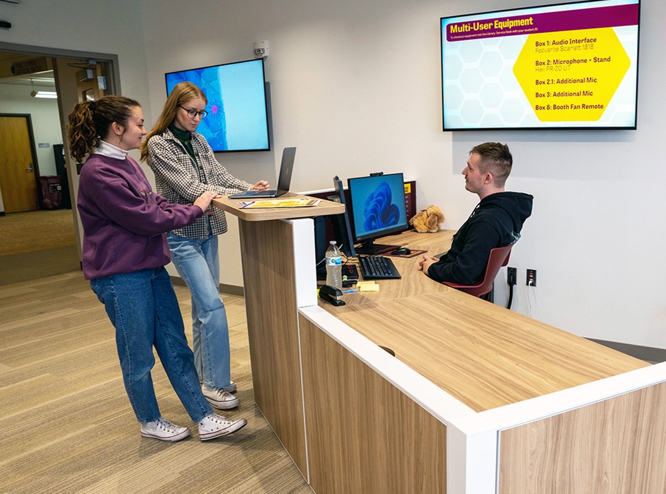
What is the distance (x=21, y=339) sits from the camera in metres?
3.99

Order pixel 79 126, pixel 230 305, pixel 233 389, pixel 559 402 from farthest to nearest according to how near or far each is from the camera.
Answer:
1. pixel 230 305
2. pixel 233 389
3. pixel 79 126
4. pixel 559 402

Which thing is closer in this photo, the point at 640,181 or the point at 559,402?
the point at 559,402

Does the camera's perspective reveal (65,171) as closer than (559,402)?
No

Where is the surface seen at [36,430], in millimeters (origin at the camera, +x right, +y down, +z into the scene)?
(-1466, 904, 2723)

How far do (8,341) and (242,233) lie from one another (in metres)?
2.41

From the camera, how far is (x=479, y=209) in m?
2.62

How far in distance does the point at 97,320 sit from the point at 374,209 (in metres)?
2.54

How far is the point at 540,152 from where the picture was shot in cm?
346

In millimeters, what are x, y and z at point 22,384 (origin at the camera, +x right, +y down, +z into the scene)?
(-1829, 808, 3242)

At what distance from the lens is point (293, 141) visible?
14.8 ft

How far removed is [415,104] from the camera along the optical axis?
12.7ft

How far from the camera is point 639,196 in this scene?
3.20m

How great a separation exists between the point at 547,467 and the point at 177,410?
85.6 inches

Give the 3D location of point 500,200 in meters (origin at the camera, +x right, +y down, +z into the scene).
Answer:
(0.78, -0.22, 2.55)

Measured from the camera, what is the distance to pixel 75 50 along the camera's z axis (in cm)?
476

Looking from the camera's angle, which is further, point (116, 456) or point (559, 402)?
point (116, 456)

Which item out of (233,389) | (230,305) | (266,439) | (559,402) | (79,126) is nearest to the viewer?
(559,402)

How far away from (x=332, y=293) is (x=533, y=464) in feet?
3.77

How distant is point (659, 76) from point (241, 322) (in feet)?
10.3

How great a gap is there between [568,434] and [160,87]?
494cm

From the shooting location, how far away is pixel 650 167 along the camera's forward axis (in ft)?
10.3

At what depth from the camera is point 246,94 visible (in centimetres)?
453
